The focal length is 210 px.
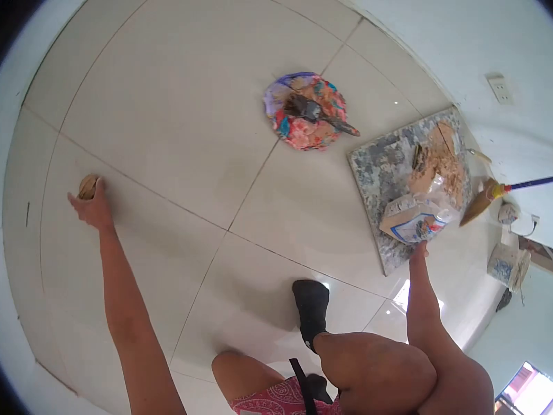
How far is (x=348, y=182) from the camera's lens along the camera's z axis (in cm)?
51.9

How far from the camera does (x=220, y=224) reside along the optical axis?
0.478 meters

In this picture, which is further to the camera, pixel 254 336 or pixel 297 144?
pixel 254 336

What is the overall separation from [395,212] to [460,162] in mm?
471

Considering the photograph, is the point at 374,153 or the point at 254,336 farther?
the point at 254,336

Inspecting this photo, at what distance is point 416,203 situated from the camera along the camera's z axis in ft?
1.464

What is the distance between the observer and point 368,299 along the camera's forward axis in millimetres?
610

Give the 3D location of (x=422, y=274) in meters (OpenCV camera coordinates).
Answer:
(0.361, 0.166, 0.421)

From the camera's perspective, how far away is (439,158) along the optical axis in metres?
0.540

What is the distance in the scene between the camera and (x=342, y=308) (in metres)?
0.586

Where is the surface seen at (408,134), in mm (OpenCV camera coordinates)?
(384, -221, 517)

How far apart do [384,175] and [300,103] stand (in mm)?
306

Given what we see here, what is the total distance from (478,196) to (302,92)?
91.5 cm

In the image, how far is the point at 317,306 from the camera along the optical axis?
560 millimetres

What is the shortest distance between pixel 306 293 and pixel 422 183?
1.641 ft

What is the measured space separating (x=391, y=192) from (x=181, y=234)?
1.873 feet

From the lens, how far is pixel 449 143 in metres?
0.554

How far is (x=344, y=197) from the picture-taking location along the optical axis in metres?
0.527

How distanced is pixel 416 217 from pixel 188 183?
560 millimetres

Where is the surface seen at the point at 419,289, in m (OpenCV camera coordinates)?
(0.328, 0.188, 0.384)
